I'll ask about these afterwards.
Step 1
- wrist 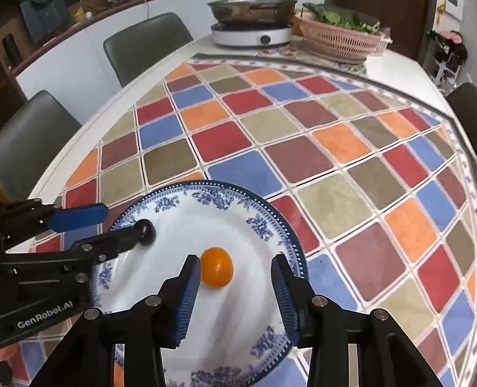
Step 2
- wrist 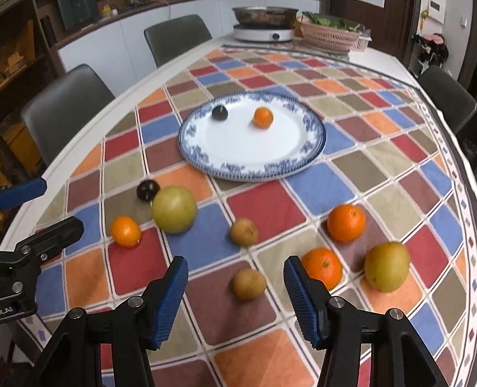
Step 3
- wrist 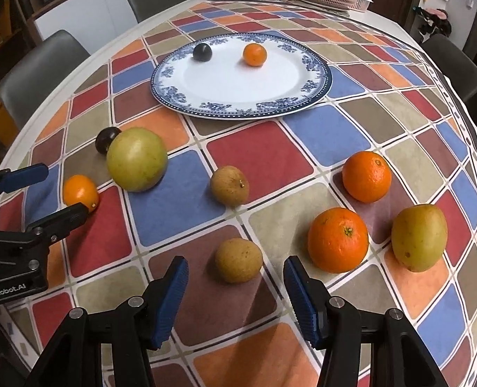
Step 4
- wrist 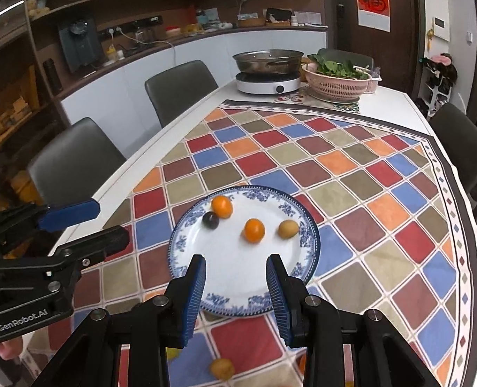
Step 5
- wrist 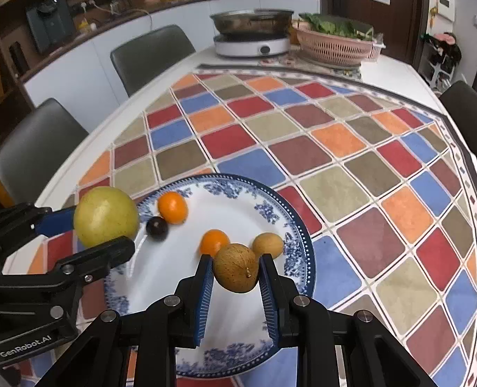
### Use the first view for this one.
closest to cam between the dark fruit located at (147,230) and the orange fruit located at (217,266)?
the orange fruit

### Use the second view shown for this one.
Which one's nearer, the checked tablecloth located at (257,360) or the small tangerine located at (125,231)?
the checked tablecloth

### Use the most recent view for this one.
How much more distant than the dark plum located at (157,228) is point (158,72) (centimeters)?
around 47.8 cm

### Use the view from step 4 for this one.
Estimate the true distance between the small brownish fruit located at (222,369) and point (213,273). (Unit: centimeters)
around 13.2 cm

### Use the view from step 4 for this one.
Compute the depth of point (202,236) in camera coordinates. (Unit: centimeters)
around 32.4 cm

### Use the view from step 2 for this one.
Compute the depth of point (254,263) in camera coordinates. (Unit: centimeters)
around 19.9 cm

